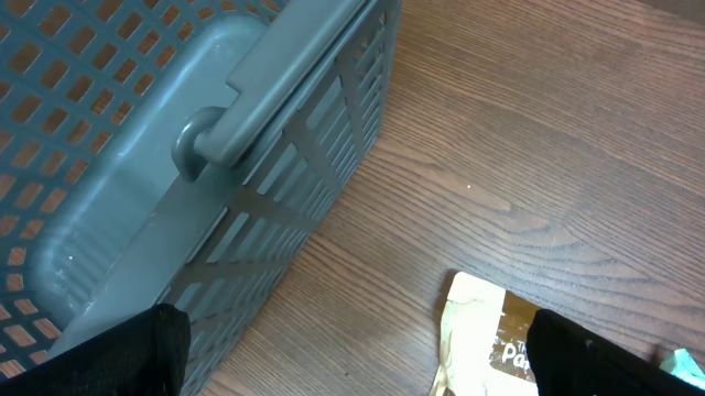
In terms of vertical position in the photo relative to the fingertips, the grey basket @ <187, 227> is further up.
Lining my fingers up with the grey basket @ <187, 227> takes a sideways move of 5.3 centimeters left.
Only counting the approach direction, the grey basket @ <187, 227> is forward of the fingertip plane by 2.9 centimeters.
